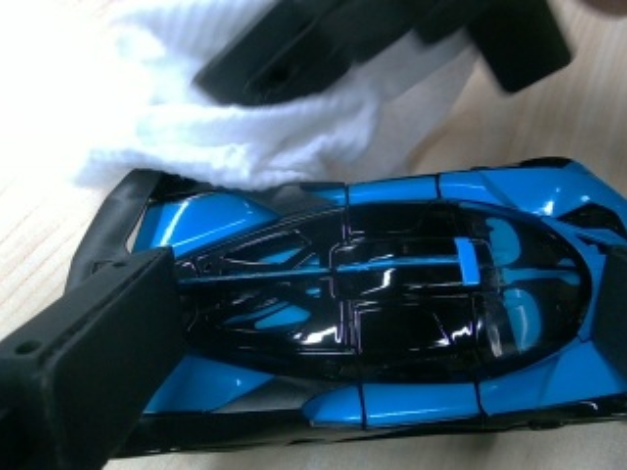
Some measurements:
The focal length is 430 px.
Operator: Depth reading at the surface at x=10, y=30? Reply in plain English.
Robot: Depth: 207 millimetres.
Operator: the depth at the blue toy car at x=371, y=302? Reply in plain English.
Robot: Close to 85 millimetres.
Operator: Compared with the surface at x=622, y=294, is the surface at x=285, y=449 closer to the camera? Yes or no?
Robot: no
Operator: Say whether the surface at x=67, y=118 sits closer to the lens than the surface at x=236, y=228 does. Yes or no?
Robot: no
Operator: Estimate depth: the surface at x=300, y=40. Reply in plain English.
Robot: Roughly 94 millimetres.
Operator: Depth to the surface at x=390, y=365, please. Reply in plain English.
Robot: Close to 86 millimetres.
